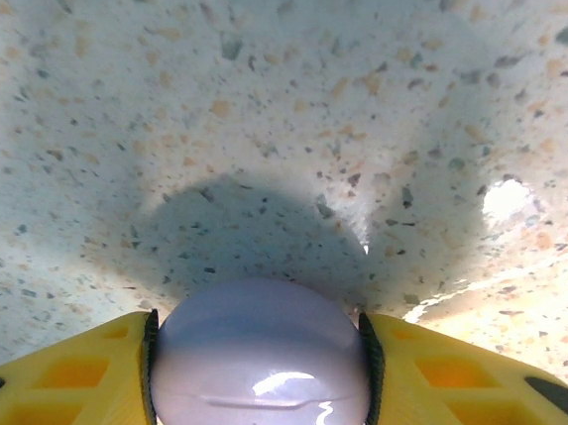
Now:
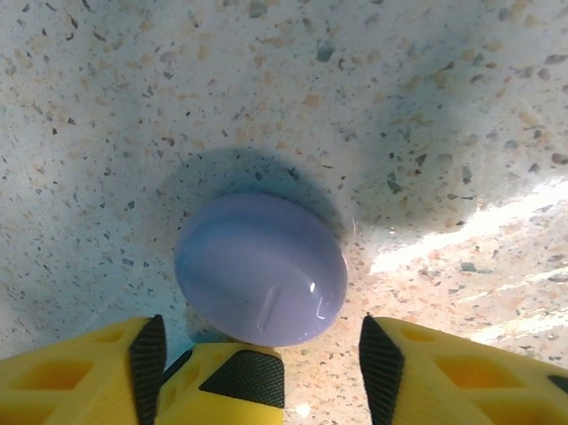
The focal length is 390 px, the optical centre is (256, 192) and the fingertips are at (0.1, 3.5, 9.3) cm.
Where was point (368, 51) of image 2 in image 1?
[283, 46]
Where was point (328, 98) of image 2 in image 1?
[240, 105]
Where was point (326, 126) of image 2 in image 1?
[240, 139]
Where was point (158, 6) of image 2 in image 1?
out of view
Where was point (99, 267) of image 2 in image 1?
out of view
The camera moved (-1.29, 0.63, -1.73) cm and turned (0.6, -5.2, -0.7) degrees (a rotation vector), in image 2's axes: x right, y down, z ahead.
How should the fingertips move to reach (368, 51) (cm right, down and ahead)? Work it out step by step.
Match in image 1: (283, 46)
Lens distortion: small
Without the rotation = (283, 46) rotated by (-0.6, 5.2, 0.7) degrees = (320, 50)
Parallax in x = 320 - 368 = -48 px
Pixels from centre = 320 - 256 = 64 px
Depth = (focal length · move right - pixels from centre · move ahead) / parallax = (390 · (-1.29) - 64 · (-1.73)) / (-48) = (-503.1 - (-110.72)) / (-48) = -392.38 / (-48) = 8.2 cm
Right of the camera = (x - centre x) · depth / focal length = (368 - 256) · 8.2 / 390 = 2.4 cm
Down from the camera = (y - centre y) · depth / focal length = (51 - 192) · 8.2 / 390 = -3.0 cm
Offset = (right, down, depth) - fingertips = (2.4, -3.0, 8.2) - (0.1, 3.5, 9.3) = (2.3, -6.5, -1.1) cm
Between the fingers? no
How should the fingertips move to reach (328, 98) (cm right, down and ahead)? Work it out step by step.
Match in image 1: (240, 105)
Lens distortion: small
Without the rotation = (240, 105) rotated by (-0.6, 5.2, 0.7) degrees = (276, 109)
Parallax in x = 276 - 328 = -52 px
Pixels from centre = 276 - 256 = 20 px
Depth = (focal length · move right - pixels from centre · move ahead) / parallax = (390 · (-1.29) - 20 · (-1.73)) / (-52) = (-503.1 - (-34.6)) / (-52) = -468.5 / (-52) = 9.0 cm
Right of the camera = (x - centre x) · depth / focal length = (328 - 256) · 9.0 / 390 = 1.7 cm
Down from the camera = (y - centre y) · depth / focal length = (98 - 192) · 9.0 / 390 = -2.2 cm
Offset = (right, down, depth) - fingertips = (1.7, -2.2, 9.0) - (0.1, 3.5, 9.3) = (1.6, -5.7, -0.3) cm
Between the fingers? no
